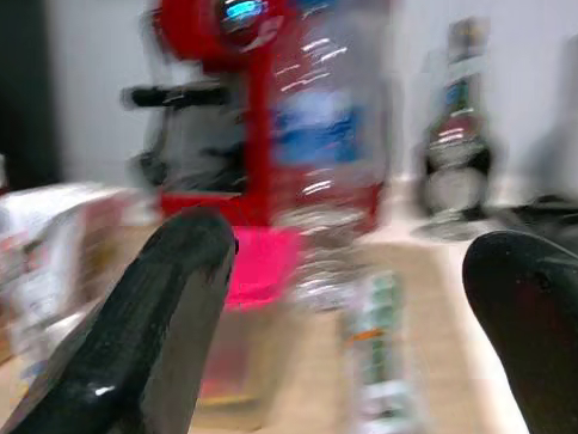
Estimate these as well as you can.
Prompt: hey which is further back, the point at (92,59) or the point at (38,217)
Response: The point at (92,59)

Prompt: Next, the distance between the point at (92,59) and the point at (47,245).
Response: 26.9 in

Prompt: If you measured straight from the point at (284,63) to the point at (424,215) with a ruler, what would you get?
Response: 13.4 in

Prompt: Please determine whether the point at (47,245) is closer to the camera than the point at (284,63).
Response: Yes

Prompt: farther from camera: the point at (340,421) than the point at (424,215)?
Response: No

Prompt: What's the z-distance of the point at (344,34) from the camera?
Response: 12.3 in

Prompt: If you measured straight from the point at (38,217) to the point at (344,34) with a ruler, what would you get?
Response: 8.3 in

